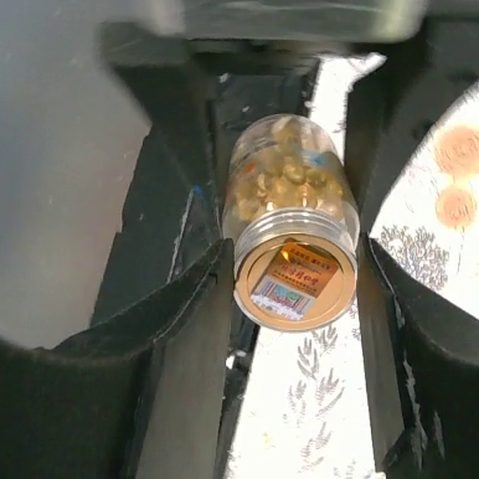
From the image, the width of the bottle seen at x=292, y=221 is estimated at 5 cm.
